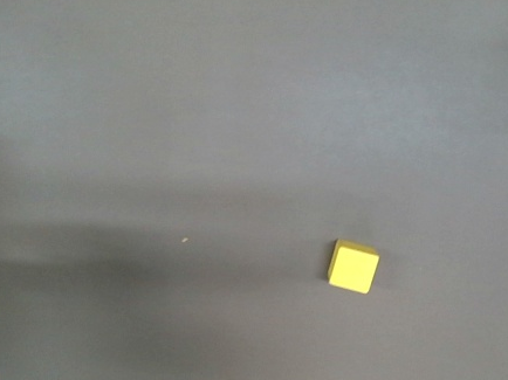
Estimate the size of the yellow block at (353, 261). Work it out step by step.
Actual size: about 5.6 cm
Edges: (347, 288), (358, 244)
Size in pixels = sqrt((358 - 347)^2 + (288 - 244)^2) = 45 px
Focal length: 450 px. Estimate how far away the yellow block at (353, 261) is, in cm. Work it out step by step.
Distance from the camera = focal length * actual size / size in pixels = 450 * 5.6 / 45 = 56.0 cm
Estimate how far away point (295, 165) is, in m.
0.57
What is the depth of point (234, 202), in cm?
58.3
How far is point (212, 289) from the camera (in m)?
0.61
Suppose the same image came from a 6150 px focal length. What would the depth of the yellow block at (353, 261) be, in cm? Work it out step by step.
Distance from the camera = focal length * actual size / size in pixels = 6150 * 5.6 / 45 = 765.3 cm
